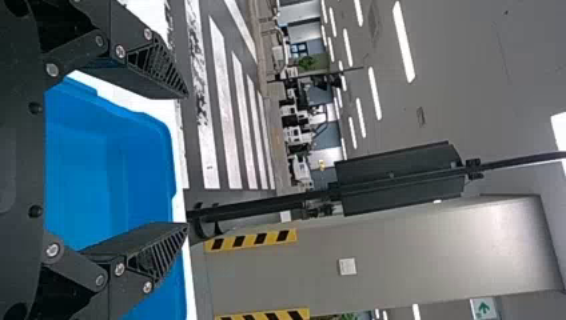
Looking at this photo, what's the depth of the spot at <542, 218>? approx. 2.176 meters
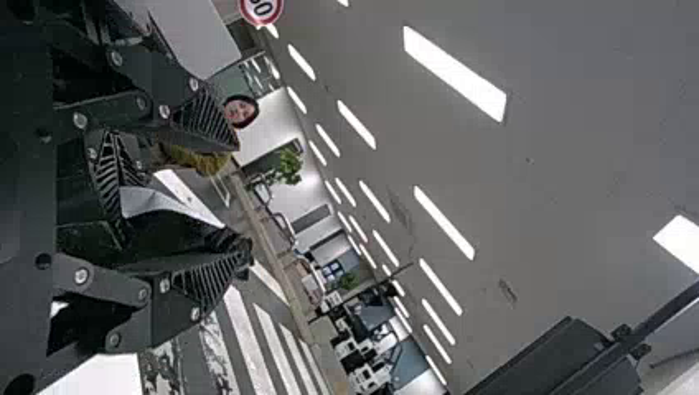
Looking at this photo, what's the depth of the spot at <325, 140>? approx. 7.878 meters
